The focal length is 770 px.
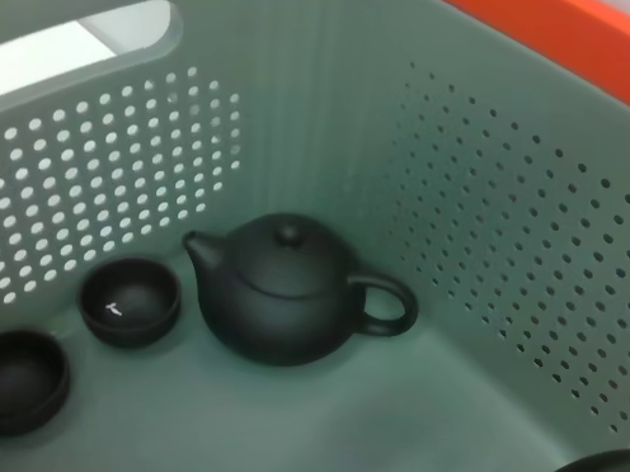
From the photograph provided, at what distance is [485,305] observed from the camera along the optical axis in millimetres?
355

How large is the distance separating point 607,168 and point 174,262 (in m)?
0.223

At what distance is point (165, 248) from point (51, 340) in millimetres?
77

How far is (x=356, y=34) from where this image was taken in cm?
33.2

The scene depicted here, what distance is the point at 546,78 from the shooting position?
275mm

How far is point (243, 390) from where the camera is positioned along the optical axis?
36.6 centimetres

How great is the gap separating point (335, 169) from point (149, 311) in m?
0.116

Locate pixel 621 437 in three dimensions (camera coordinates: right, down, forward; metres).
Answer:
(0.129, 0.085, 0.327)

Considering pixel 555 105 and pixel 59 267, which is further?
pixel 59 267

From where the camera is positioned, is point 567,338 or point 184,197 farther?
point 184,197

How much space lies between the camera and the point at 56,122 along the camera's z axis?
0.311 meters

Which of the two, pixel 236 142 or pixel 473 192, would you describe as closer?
pixel 473 192

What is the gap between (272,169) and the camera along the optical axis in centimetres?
39.7

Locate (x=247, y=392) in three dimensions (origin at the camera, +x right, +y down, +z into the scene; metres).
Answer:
(-0.032, 0.074, 0.365)

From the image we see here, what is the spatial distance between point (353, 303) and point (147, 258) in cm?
10.5

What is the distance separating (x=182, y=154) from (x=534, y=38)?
169 mm

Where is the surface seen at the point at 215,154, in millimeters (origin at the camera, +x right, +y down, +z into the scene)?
(-49, -40, 378)

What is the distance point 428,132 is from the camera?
0.330m

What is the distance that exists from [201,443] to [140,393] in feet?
0.125

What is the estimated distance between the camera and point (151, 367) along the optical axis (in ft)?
1.209

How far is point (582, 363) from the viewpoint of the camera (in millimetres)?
326

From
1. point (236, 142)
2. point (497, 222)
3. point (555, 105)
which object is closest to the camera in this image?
point (555, 105)

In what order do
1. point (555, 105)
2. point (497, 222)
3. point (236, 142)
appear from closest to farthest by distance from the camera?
point (555, 105) < point (497, 222) < point (236, 142)
